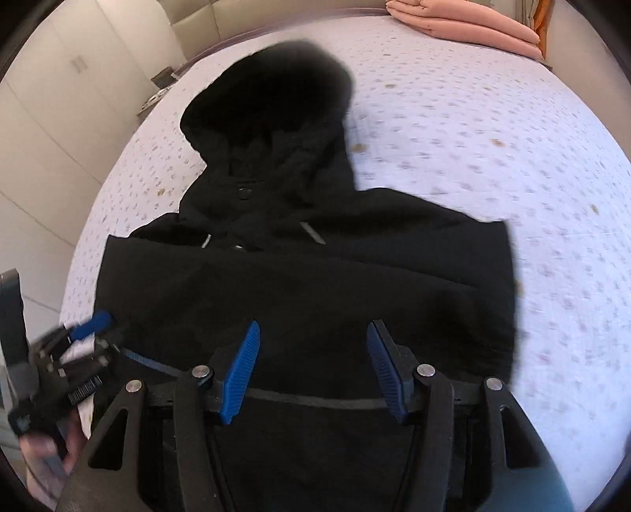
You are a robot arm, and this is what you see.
Q: Tell me how far into the scene the surface at (378, 77) sits, measured from the camera. In centimeters, please.
A: It's roughly 38.0 centimetres from the lens.
Q: How far does the surface at (351, 347) lie from the point of view of this shot? In centimeters, please.
A: Maybe 14.2 centimetres.
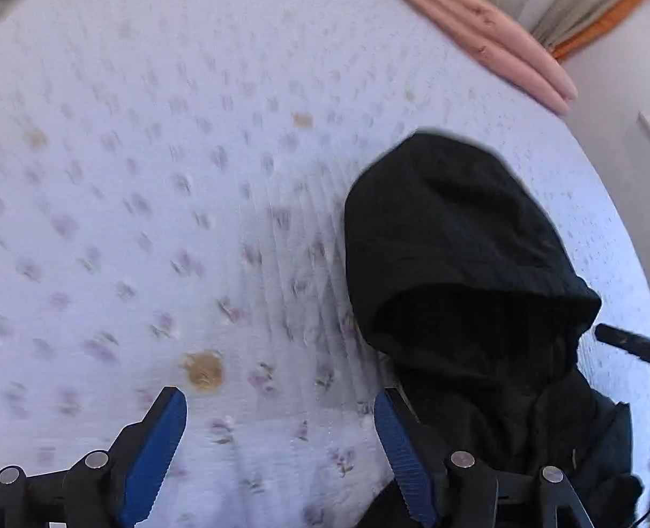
Q: Tell me how far into the scene the surface at (176, 142) sits, measured from the camera. In centimeters, please.
A: It's roughly 23.2 centimetres from the lens.
Q: How far does the surface at (188, 234) lie from the point of view of this shot? In centimeters, please.
A: Maybe 20.1 centimetres.
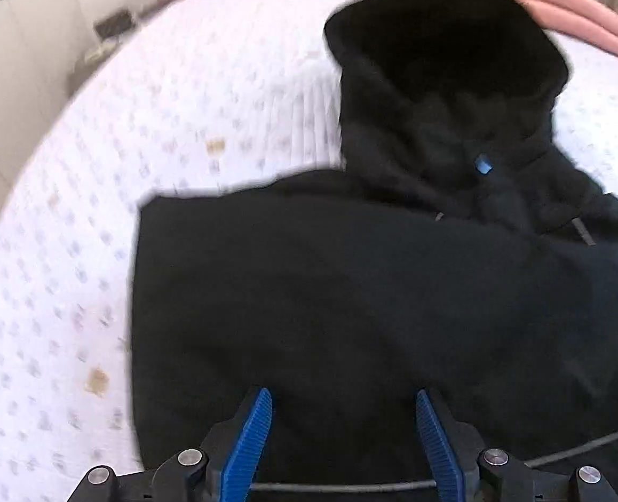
Q: Tell me how far into the scene the small blue tag seen at (482, 164) sits, measured from the camera. In centimeters, please.
A: It's roughly 22.6 centimetres from the lens.
Q: How far does the black hooded jacket seen at (380, 305) lie from the point of view of this shot? In centimeters, please.
A: Maybe 13.5 centimetres.
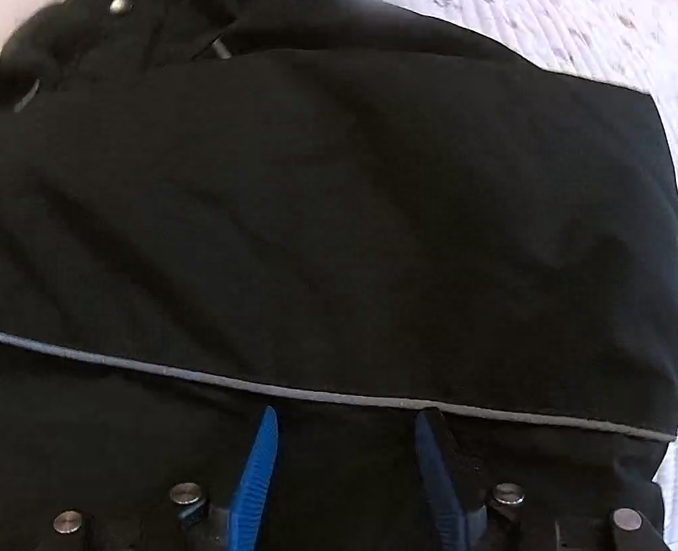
Q: Tell me how far into the scene the folded jacket seen at (279, 201) sits, measured from the camera. In centimeters, please.
A: It's roughly 12.6 centimetres from the lens.
Q: How far does the surface at (99, 135) lie from the point of view of this shot? In centimeters, please.
A: Maybe 13.4 centimetres.
